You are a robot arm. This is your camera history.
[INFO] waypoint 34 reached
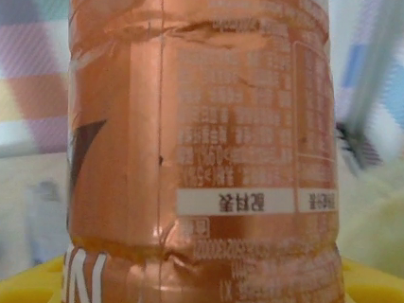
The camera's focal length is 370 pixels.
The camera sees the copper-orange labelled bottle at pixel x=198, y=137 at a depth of 2.0 inches.
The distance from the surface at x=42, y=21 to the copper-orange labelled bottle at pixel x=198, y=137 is 21.7 inches.
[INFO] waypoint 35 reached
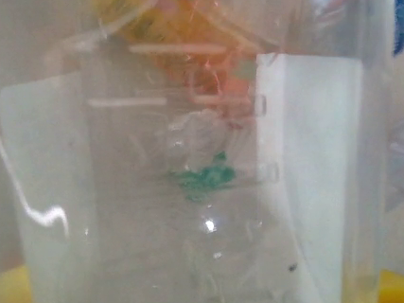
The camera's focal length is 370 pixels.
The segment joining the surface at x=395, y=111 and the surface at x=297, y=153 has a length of 8.7 inches.
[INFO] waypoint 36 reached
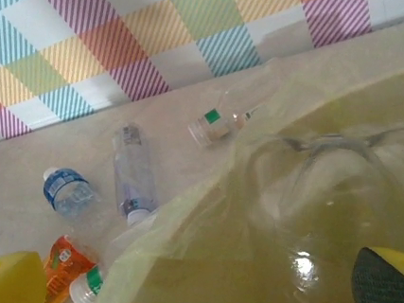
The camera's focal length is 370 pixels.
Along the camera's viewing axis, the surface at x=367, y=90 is 5.4 inches out.
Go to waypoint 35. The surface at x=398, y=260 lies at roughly 14.1 inches from the camera.
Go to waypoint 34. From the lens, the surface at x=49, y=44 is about 21.3 inches away.
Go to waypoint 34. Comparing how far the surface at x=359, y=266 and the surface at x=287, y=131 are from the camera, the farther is the surface at x=359, y=266.
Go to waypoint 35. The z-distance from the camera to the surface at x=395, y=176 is 11.3 inches.
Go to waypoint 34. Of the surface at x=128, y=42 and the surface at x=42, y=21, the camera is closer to the surface at x=128, y=42.
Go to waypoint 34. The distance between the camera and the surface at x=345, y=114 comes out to 27.9 inches.
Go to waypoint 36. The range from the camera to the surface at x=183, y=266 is 5.6 inches.
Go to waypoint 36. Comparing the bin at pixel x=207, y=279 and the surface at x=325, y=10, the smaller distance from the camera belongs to the bin at pixel x=207, y=279.
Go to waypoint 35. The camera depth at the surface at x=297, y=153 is 7.4 inches.
